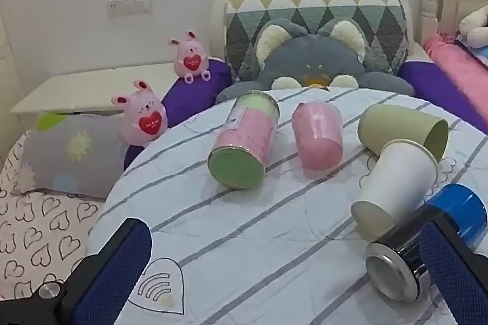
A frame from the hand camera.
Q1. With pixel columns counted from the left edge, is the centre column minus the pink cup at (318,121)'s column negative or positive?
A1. negative

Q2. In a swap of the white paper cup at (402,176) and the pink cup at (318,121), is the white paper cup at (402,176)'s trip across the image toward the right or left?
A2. left

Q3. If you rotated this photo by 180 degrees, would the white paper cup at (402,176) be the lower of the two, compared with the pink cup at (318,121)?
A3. no

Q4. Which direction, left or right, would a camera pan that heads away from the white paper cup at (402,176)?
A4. left

